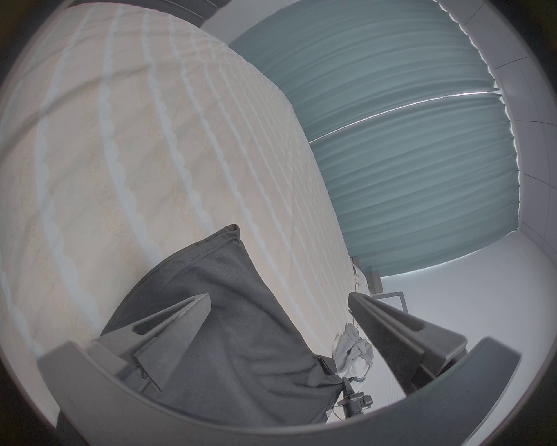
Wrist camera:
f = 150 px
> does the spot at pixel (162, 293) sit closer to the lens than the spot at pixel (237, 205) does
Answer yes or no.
yes
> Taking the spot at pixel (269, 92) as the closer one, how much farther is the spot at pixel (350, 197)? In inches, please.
about 31.1 inches
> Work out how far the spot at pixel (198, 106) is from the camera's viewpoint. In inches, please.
about 7.9 inches
